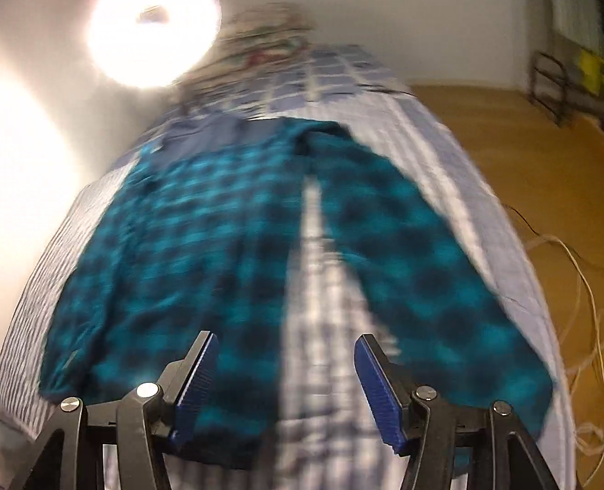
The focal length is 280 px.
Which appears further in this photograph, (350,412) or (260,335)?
(260,335)

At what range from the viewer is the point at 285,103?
67.5 centimetres

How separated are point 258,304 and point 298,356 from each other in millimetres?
71

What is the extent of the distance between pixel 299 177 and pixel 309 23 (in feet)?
3.399

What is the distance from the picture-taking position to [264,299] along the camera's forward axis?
0.276 meters

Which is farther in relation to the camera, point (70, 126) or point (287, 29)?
point (287, 29)

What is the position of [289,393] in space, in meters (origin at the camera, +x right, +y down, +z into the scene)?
(-0.009, 0.123, 0.208)

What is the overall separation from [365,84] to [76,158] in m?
0.984

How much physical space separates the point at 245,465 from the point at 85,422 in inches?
7.02

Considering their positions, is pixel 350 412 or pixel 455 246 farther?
pixel 455 246

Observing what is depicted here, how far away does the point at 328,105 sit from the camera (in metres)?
0.594

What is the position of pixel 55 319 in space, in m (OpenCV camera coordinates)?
(-0.399, 0.115, 0.311)

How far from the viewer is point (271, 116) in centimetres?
62.7

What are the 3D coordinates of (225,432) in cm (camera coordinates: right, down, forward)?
(-6.2, 15.7, 19.0)

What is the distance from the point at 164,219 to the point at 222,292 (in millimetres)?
196

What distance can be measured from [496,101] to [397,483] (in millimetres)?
1925

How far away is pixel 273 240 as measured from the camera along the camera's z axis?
324 mm

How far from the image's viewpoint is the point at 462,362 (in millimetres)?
181

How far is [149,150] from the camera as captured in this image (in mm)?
586

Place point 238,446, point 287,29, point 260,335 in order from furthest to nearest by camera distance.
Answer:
1. point 287,29
2. point 260,335
3. point 238,446

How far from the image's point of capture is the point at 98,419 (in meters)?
0.053

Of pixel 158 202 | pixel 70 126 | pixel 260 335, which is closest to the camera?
pixel 260 335

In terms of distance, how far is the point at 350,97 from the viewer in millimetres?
609
